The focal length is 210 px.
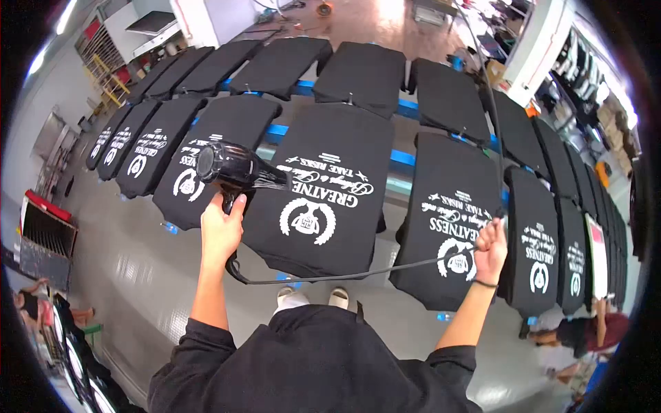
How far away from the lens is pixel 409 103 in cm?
90.2

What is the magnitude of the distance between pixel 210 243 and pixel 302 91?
0.91 m

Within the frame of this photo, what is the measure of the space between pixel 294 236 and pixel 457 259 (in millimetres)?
534

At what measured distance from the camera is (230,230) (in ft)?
1.04

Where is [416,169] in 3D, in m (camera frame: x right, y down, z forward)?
(0.340, -0.138, 0.726)

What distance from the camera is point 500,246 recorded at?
320mm

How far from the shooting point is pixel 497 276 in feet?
1.01

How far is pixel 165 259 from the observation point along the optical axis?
135.6 centimetres

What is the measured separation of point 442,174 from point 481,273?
1.499 ft

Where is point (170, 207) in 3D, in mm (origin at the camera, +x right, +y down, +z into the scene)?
(-642, 1, 712)

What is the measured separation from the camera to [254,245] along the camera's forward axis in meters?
0.63

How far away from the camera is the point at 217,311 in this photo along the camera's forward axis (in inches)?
11.47

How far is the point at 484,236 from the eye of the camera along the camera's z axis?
13.81 inches

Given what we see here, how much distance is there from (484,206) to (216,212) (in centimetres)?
85.7

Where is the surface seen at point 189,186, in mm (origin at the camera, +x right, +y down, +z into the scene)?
(-537, -84, 718)

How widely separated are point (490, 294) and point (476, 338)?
104mm

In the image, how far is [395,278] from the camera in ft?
1.96

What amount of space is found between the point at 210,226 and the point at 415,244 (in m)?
0.57
